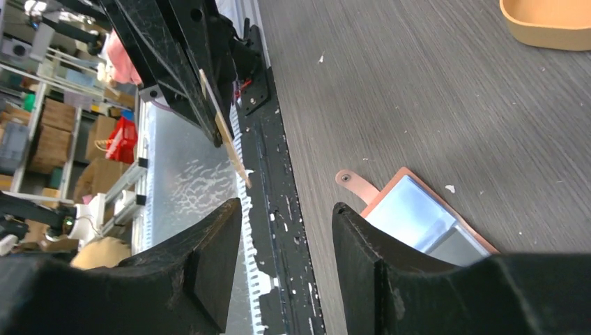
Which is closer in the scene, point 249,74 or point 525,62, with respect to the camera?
point 525,62

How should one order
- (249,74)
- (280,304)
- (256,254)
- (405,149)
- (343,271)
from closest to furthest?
(343,271) → (405,149) → (280,304) → (256,254) → (249,74)

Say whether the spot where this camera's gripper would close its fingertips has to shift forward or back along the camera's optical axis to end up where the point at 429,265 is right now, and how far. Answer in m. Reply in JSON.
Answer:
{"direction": "back", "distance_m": 0.078}

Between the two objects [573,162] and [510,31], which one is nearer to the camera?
[573,162]

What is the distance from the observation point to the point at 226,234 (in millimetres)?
113

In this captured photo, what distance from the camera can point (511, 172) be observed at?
10.52 inches

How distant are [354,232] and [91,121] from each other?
4.481m

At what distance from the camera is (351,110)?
0.406m

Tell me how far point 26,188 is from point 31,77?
1383mm

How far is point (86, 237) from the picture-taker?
928mm

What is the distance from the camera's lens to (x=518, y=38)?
272 millimetres

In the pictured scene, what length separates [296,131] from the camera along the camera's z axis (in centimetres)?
47.0

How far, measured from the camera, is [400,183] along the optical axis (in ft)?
1.058

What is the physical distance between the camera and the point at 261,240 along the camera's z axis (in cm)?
46.2

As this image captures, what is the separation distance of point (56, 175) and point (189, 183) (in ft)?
12.083

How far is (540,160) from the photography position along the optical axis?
254 millimetres

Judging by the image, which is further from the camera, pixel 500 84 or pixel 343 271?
pixel 500 84

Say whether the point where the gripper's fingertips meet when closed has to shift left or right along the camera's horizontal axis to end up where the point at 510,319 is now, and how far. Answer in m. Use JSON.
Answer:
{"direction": "right", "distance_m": 0.028}

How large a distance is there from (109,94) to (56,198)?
1463 mm

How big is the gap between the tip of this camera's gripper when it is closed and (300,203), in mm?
283

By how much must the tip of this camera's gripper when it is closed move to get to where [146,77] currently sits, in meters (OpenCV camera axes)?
(-0.103, -0.086, 0.070)

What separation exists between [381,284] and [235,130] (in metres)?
0.540

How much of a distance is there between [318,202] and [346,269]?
11.69 inches

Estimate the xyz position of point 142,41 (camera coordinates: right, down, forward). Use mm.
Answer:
(-101, -88, 202)

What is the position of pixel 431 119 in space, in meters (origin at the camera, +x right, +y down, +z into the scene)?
(0.153, -0.056, 0.328)

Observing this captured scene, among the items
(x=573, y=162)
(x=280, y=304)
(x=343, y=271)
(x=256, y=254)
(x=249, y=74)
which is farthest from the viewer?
(x=249, y=74)

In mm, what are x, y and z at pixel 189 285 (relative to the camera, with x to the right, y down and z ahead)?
(-25, 28, 74)
